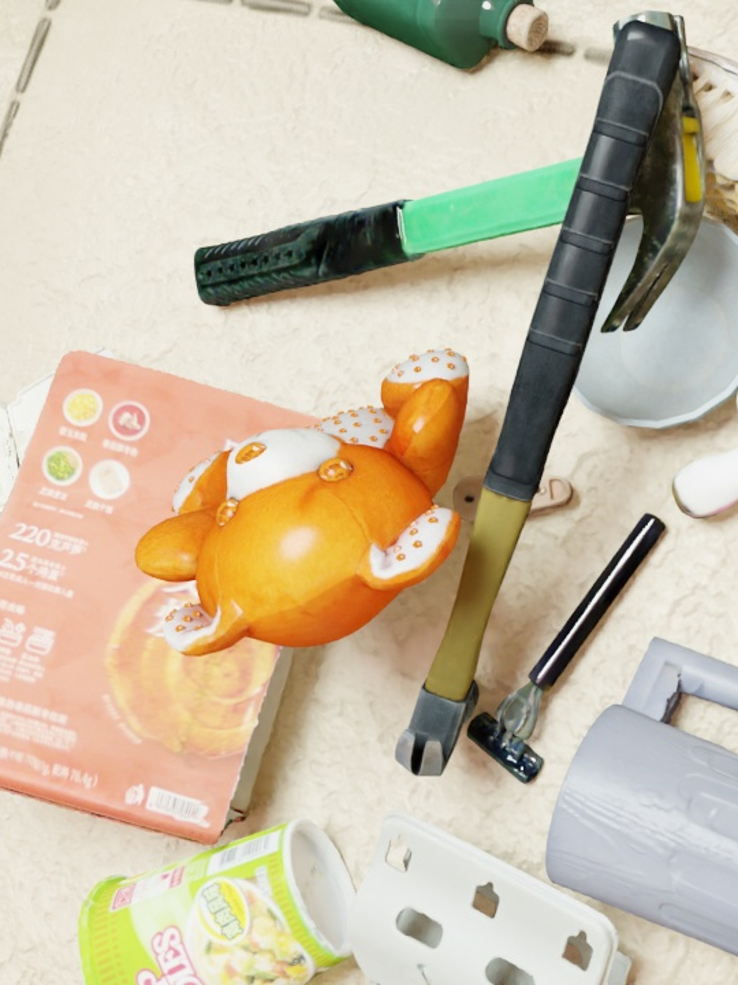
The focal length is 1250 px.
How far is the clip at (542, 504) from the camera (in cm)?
63.5
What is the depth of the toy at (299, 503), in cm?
55.3
